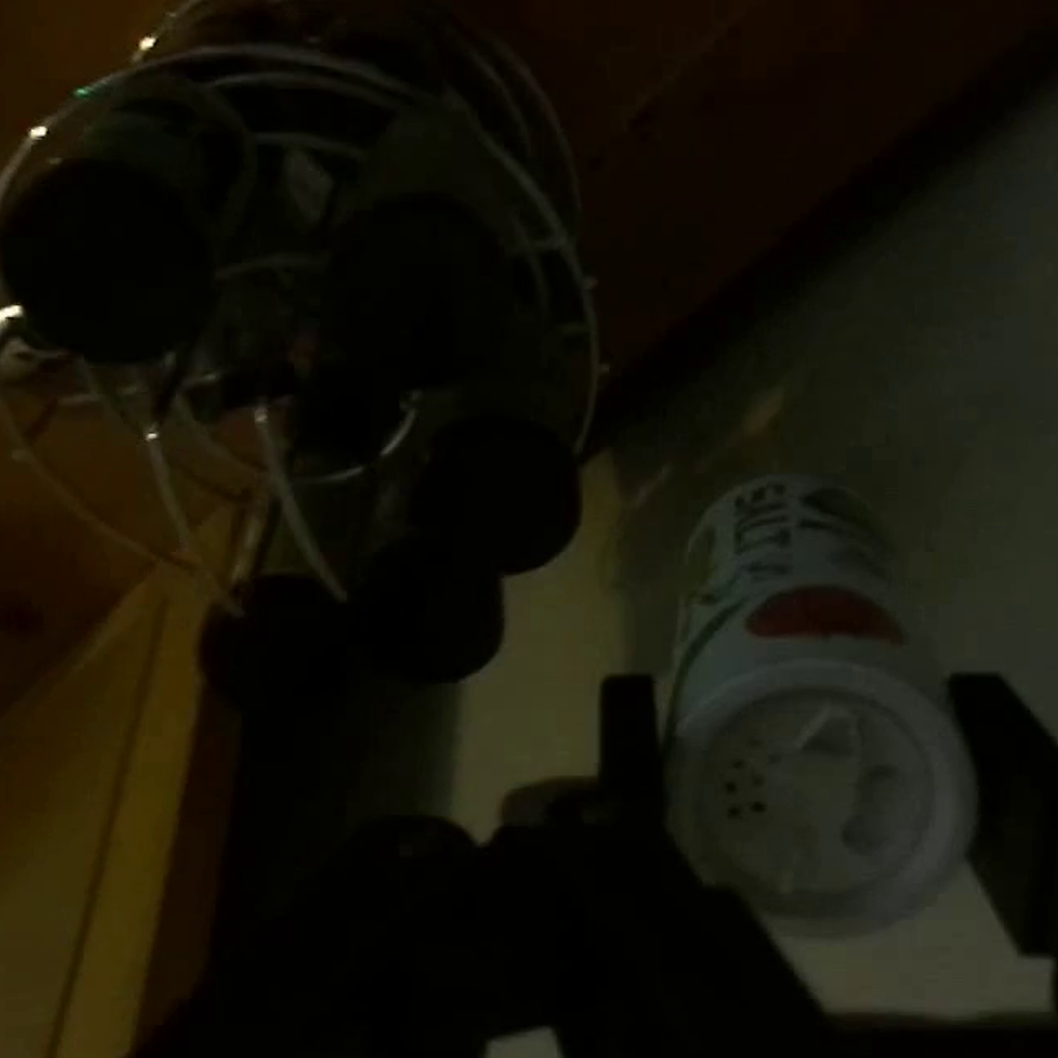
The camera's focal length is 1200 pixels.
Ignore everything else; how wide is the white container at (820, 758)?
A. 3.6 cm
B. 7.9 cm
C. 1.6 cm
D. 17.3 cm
A
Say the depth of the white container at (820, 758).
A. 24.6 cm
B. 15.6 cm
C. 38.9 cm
B
